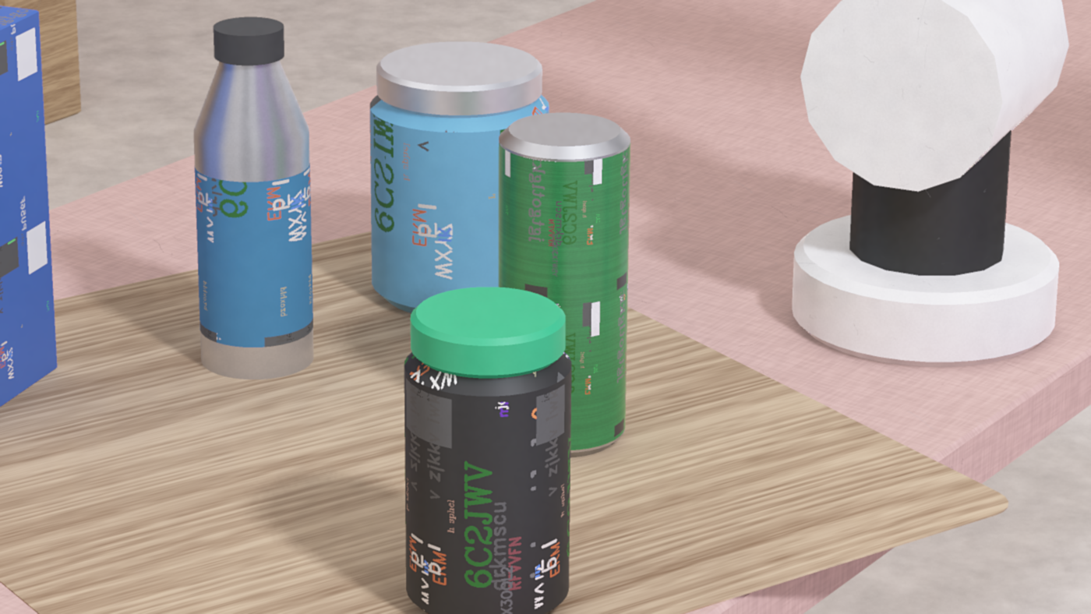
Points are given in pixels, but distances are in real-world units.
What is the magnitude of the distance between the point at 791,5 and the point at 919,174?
599mm

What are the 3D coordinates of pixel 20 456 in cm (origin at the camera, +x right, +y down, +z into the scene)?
(-21.5, 6.1, 126.5)

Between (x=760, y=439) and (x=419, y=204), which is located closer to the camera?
(x=760, y=439)

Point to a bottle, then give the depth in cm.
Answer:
(253,209), 131.6 cm

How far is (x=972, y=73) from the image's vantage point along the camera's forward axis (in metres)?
1.315

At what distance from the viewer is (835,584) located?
121.8cm

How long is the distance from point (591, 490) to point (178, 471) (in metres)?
0.168

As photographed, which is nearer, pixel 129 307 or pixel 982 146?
pixel 982 146

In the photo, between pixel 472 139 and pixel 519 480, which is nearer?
pixel 519 480

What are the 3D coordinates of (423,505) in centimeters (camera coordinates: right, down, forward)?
(-4.4, 7.1, 110.8)

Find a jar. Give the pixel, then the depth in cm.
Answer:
[442,164], 138.1 cm

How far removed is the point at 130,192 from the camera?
1579 mm

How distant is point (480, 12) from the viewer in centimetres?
464.4

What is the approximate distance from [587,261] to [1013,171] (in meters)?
0.454

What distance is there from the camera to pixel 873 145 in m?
1.346

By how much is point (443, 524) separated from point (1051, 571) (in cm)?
183.2

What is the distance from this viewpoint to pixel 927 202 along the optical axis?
4.465ft

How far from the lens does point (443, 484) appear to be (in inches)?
43.26

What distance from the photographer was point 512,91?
1.381 metres
